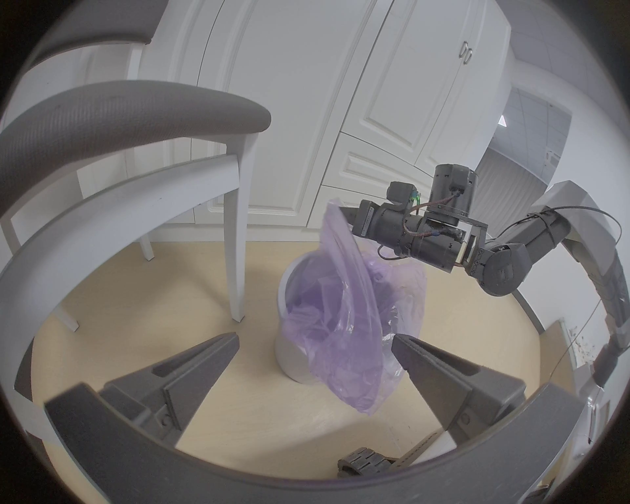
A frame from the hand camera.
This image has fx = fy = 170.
Q1. Can you tell how much farther the camera is from pixel (279, 108) than from pixel (210, 355)? (Unit: cm) Number only.
A1. 28.4

Q2. depth of pixel (389, 237)
(Unit: cm) Number only.
A2. 22.3

Q3. need distance pixel (194, 275) to pixel (401, 213)
(Unit: cm) Number only.
A3. 54.6

Q4. is pixel (238, 188) behind pixel (294, 379) depth-wise
Yes or no?
A4. no

Q5. Estimate the distance from the camera to pixel (401, 213). (Unit: cm) Number only.
A5. 21.5

Q6. Give me the depth of pixel (194, 275). (Unit: cm) Number only.
A6. 44.6

Q7. I need the actual distance from pixel (294, 379) to pixel (279, 108), not the on-screen one. (Unit: cm) Number only.
A7. 64.9

